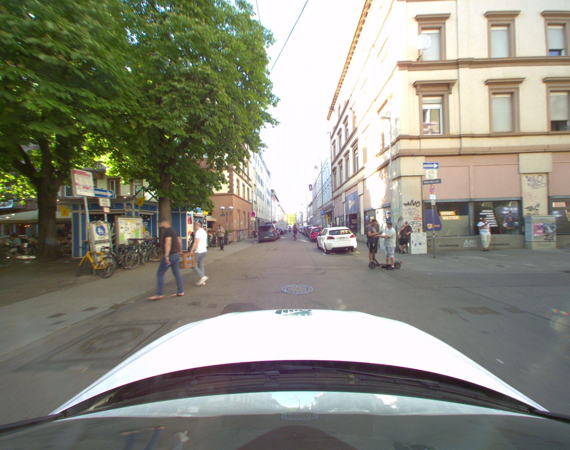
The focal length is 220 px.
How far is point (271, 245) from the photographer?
720 inches

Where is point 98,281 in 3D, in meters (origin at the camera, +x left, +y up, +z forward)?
(5.61, -1.69, 6.81)

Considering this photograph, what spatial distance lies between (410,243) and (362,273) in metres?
5.50

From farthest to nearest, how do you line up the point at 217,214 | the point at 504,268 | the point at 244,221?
the point at 244,221, the point at 217,214, the point at 504,268

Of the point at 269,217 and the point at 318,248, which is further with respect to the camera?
the point at 269,217

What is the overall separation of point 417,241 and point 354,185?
9.58m

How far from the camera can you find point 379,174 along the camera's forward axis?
14.0 metres

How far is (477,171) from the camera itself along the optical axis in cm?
1110

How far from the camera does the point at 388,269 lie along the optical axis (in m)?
7.42

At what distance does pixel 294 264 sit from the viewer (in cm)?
871

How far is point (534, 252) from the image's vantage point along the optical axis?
962 centimetres

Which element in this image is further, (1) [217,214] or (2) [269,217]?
(2) [269,217]

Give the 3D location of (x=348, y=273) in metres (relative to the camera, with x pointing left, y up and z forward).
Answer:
(-2.04, -1.53, 7.07)

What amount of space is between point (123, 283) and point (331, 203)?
27506 millimetres

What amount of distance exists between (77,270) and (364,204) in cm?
1655

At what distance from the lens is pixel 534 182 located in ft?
36.2

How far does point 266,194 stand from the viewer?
5387cm

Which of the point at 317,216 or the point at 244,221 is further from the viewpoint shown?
the point at 317,216

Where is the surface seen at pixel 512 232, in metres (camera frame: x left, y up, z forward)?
(-12.10, -0.39, 11.49)

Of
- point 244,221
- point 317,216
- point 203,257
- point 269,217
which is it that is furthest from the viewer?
point 269,217

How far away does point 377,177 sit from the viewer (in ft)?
46.7

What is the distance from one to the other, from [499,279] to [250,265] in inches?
310

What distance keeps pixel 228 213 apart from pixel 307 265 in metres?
16.6
